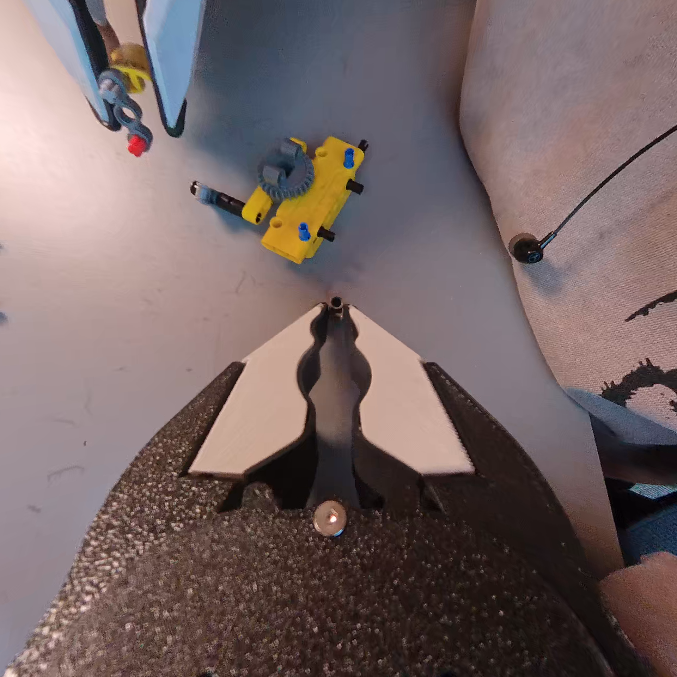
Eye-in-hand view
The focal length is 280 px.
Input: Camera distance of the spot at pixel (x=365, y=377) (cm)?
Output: 9.8
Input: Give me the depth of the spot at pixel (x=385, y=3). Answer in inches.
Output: 7.5
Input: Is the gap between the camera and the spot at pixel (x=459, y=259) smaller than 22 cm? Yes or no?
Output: yes
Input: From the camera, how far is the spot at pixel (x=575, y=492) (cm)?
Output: 15.6
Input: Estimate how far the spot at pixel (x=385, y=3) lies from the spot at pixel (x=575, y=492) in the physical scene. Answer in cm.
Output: 32.8
